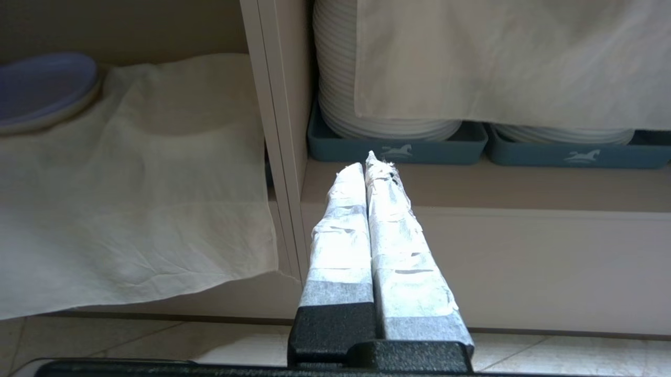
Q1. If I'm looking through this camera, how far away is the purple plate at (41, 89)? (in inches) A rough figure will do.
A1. 20 inches

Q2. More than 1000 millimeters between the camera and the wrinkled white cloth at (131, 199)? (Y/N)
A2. N

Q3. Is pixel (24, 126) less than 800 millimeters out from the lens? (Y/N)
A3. Y

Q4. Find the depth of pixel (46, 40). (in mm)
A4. 614 millimeters

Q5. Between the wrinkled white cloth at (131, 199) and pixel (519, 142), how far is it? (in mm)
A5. 521 millimeters

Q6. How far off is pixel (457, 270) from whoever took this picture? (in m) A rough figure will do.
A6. 0.51 meters

